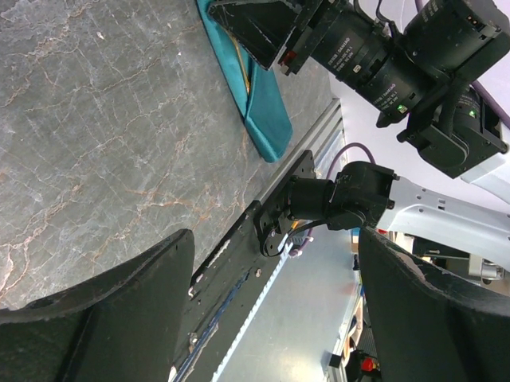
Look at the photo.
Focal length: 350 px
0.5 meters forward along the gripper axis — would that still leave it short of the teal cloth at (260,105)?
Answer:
Nope
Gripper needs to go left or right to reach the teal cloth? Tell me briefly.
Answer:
Left.
